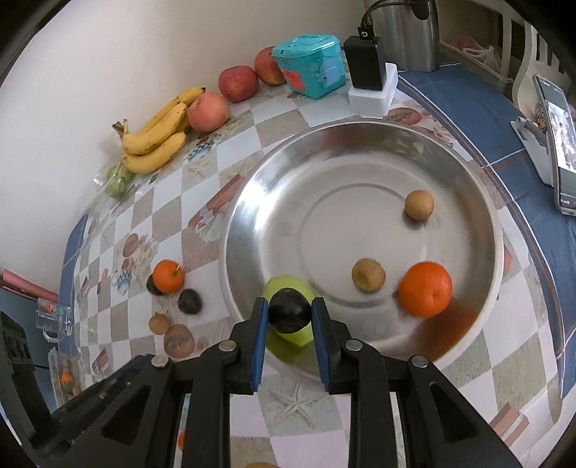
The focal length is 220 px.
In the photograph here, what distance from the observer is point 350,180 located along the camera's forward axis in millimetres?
200

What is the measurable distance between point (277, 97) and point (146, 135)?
0.793 feet

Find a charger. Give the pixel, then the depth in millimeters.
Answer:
(367, 72), 174 millimeters

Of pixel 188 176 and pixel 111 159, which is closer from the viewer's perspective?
pixel 188 176

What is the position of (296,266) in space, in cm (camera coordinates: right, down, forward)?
(0.8, 1.7, 19.0)

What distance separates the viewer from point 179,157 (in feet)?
1.089

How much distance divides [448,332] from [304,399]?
0.396ft

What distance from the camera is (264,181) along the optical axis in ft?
0.678

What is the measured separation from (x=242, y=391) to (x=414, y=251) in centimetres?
15.9

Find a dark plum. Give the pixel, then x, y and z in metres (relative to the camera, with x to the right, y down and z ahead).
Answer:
[289, 311], at (0.002, 0.035, 0.116)

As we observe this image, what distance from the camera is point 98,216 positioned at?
0.420m

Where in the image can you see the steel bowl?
[479, 202]

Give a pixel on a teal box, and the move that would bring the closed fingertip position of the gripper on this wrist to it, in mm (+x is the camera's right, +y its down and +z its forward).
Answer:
[309, 65], offset (28, -270, 81)

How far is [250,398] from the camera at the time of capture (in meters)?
0.161

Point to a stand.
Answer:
(539, 157)

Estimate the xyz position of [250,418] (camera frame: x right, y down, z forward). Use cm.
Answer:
(-3.3, 15.4, 15.3)

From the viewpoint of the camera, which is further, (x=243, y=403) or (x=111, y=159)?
(x=111, y=159)

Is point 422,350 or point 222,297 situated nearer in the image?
point 422,350

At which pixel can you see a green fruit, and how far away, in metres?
(302,336), 0.143 metres

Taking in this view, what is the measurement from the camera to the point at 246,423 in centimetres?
15.2

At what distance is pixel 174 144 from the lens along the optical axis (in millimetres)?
318

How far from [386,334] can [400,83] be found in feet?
1.092

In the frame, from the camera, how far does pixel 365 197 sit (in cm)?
19.0
